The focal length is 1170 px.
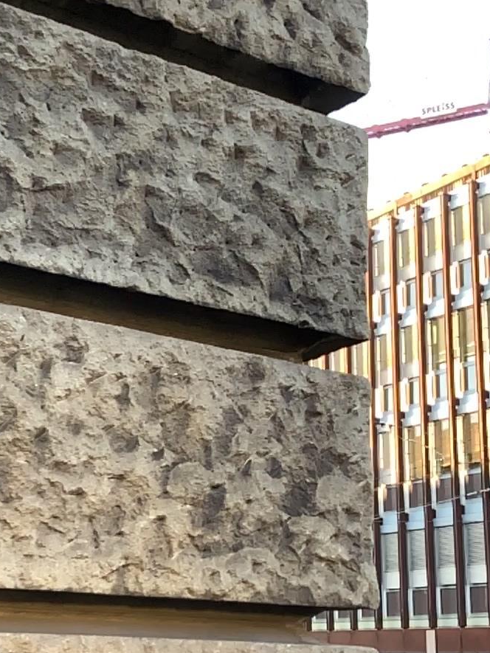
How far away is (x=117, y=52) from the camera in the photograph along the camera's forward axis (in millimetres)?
2073

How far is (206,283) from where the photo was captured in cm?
205

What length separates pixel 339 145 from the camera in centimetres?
232

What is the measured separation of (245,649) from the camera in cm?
192

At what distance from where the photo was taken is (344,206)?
2276mm

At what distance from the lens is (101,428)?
1.87 m

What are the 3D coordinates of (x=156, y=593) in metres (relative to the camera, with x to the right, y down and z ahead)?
(-0.14, 0.43, 1.85)

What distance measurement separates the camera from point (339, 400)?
2.15 m

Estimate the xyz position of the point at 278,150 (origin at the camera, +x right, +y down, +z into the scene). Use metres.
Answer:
(0.06, -0.33, 2.21)

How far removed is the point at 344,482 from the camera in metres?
2.11

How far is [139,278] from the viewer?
1.98m

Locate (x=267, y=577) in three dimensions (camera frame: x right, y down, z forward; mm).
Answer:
(38, 424, 1974)
